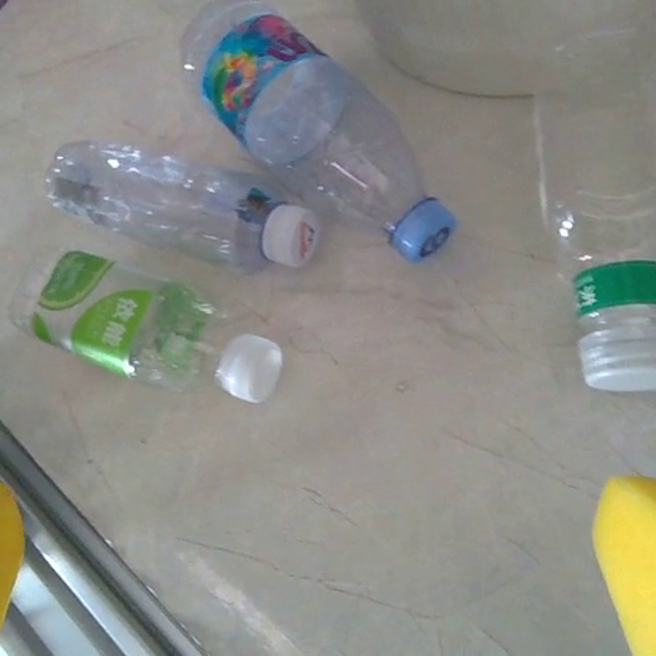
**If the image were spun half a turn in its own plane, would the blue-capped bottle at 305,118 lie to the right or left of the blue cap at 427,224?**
Right

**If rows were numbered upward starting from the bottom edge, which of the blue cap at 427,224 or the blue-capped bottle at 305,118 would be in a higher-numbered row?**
The blue-capped bottle

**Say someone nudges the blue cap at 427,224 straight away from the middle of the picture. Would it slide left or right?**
Right

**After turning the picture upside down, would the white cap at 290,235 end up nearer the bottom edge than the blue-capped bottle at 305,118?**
No

